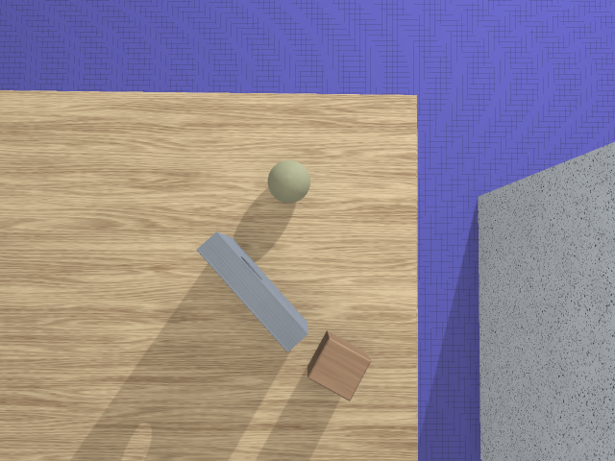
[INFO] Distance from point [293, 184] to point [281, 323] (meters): 0.140 m
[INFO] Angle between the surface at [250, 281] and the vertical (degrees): 90 deg
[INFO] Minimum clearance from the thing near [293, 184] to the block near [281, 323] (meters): 0.059 m
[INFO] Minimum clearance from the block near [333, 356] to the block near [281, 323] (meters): 0.021 m
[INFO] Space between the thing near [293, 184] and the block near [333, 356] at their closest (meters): 0.133 m
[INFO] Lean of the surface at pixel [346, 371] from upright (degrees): 90 deg
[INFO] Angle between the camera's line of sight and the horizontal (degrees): 86 deg
